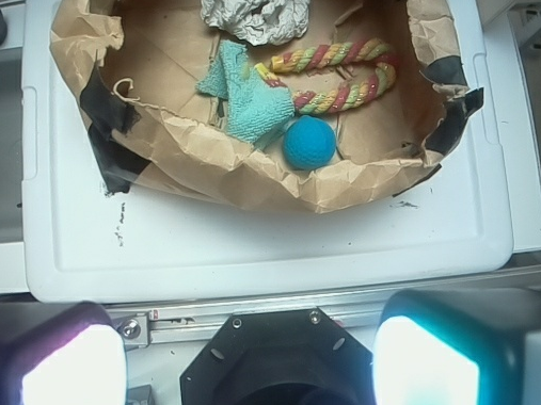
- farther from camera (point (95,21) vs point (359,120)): point (359,120)
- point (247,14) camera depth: 28.1 cm
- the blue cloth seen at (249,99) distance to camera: 25.8 cm
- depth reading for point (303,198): 19.9 cm
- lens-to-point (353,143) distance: 29.9 cm
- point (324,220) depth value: 30.5 cm
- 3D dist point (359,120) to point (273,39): 9.7 cm
